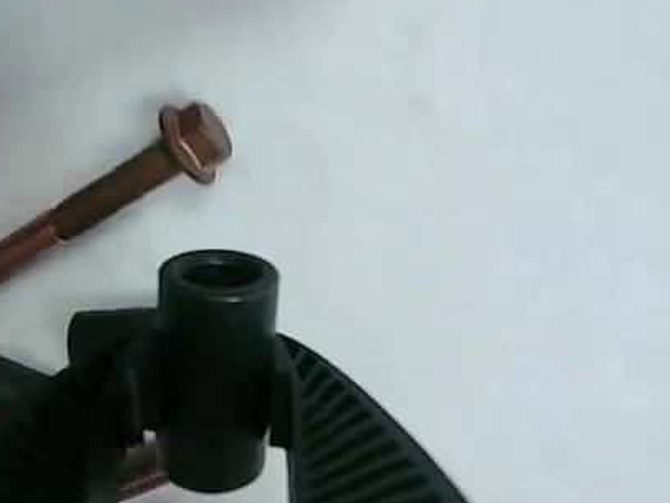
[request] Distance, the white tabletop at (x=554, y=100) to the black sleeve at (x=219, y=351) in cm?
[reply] 9.4 centimeters.
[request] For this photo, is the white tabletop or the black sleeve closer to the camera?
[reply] The black sleeve.
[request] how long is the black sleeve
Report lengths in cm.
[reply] 4.3 centimeters.
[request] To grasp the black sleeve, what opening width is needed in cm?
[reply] 1.9 centimeters.
